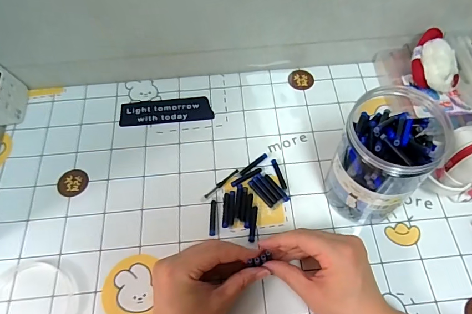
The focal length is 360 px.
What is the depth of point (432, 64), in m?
0.49
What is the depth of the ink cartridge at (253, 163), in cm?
49.1
